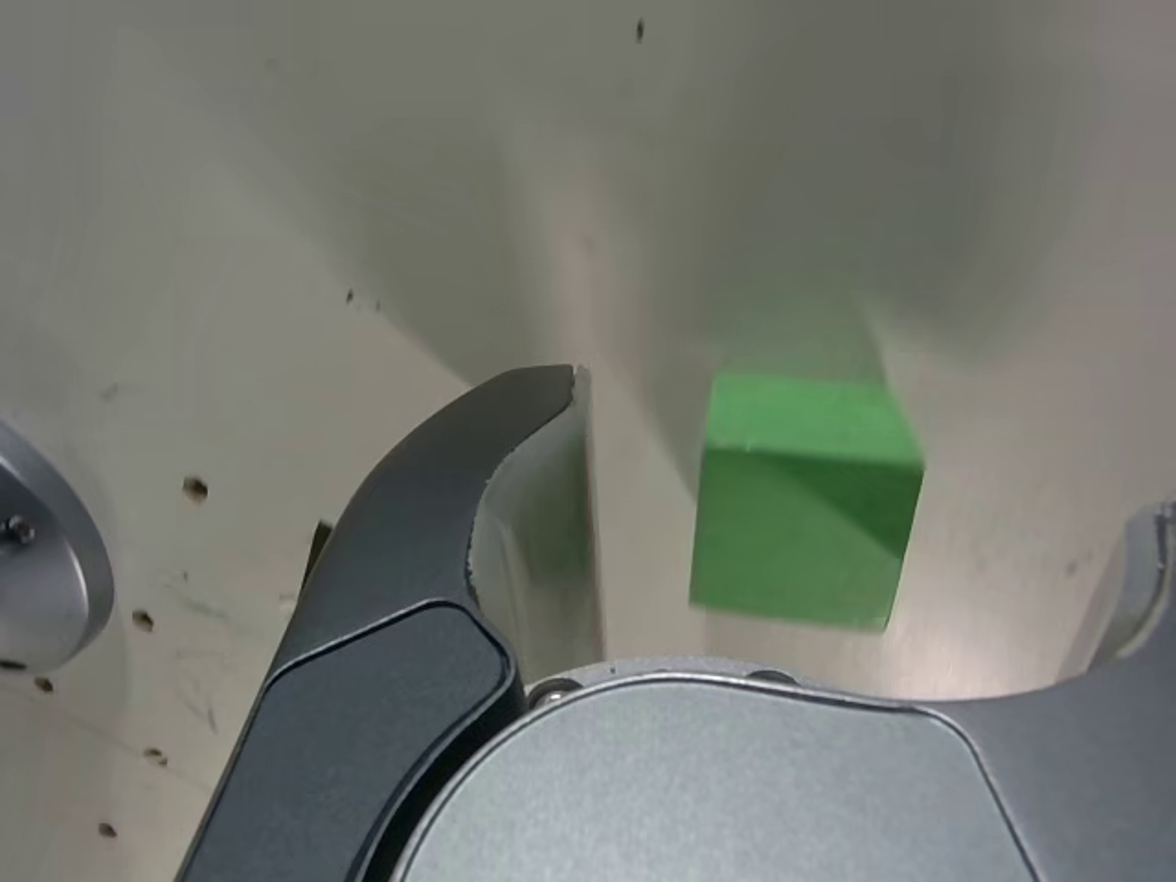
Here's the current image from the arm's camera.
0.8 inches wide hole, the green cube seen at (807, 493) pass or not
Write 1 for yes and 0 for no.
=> 0
